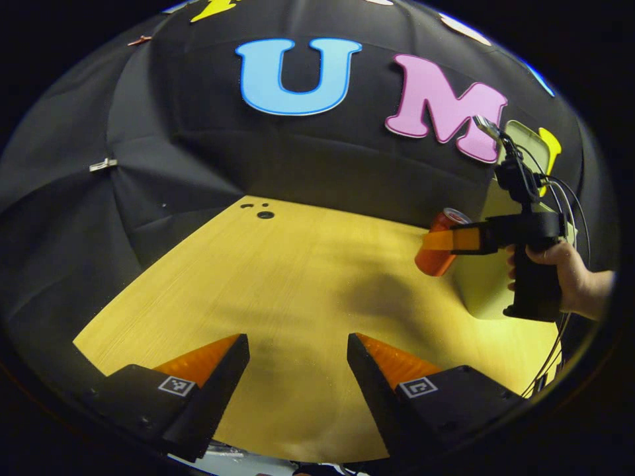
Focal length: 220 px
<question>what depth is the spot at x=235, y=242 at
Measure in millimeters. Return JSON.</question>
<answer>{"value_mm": 494}</answer>
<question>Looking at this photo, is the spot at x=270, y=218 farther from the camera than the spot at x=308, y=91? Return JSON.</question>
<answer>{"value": true}</answer>
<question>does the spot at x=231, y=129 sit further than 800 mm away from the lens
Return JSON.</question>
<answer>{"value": false}</answer>
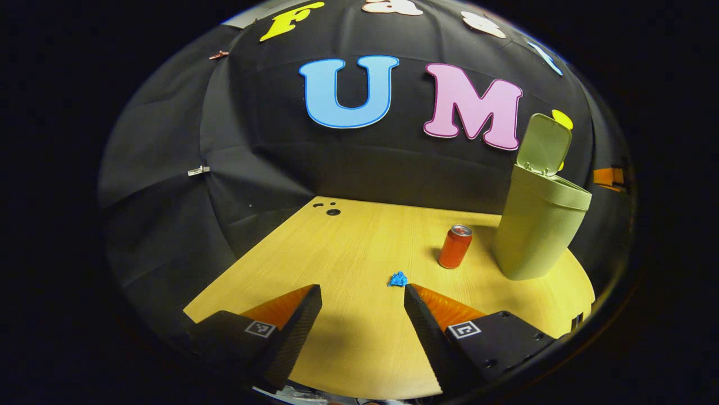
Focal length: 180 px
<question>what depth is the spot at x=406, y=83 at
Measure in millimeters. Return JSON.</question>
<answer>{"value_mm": 428}</answer>
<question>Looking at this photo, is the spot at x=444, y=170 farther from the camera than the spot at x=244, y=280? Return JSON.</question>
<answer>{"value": true}</answer>
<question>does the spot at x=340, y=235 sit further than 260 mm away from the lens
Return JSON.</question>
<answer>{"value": true}</answer>
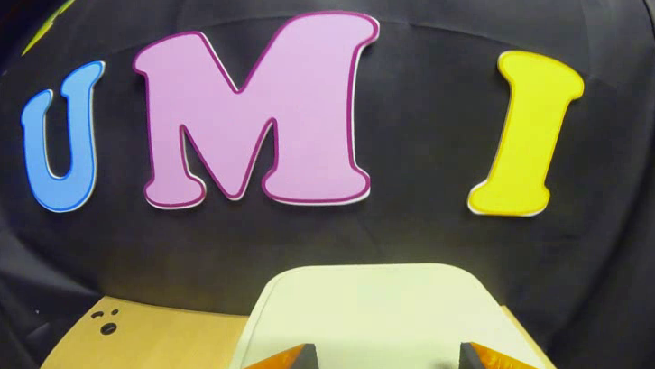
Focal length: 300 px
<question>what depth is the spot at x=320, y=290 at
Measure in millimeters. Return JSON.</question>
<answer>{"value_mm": 240}</answer>
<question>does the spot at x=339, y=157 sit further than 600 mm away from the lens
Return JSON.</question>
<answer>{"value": false}</answer>
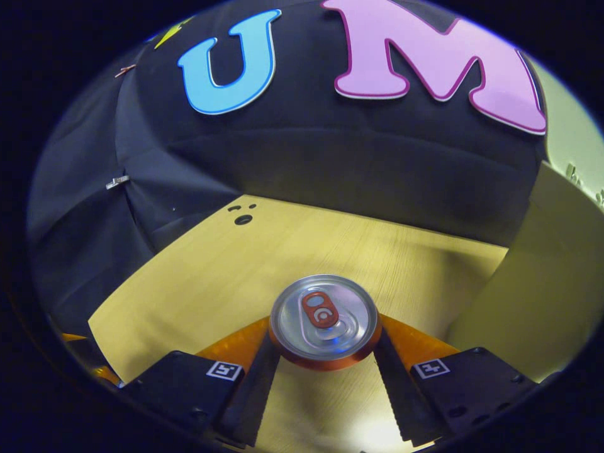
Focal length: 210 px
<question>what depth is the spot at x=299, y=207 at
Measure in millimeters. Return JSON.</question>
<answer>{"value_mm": 593}</answer>
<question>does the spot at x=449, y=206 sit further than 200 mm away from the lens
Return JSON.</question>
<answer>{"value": true}</answer>
